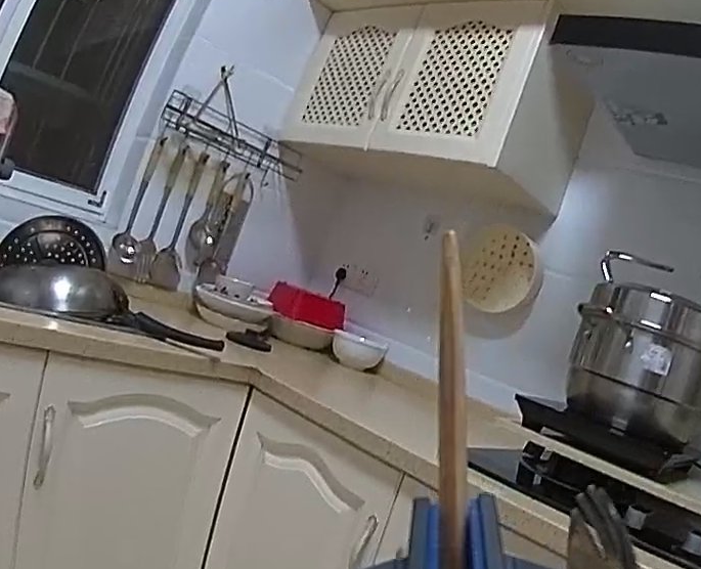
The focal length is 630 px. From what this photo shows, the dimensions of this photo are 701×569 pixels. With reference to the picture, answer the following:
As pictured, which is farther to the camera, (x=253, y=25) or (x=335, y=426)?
(x=253, y=25)

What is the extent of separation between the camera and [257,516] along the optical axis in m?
1.136

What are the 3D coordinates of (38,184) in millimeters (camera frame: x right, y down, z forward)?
(-781, -262, 1424)

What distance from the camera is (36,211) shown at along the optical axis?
141.2cm

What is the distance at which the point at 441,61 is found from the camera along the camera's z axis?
4.778 feet

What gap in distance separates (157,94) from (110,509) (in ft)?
3.406

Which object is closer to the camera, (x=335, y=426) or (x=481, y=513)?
(x=481, y=513)

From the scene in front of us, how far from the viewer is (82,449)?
0.986 m

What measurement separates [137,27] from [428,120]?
0.818 metres

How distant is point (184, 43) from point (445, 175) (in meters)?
0.778

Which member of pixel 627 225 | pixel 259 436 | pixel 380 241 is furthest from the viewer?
pixel 380 241

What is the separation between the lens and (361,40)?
1686mm

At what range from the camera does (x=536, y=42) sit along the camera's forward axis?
1.279 meters

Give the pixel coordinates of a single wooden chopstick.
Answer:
[451,412]

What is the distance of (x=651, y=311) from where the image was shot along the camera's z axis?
3.106ft

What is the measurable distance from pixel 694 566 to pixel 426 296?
1104 millimetres

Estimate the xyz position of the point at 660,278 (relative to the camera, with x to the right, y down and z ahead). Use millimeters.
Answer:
(686, -25, 1288)

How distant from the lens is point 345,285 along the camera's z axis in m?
1.923
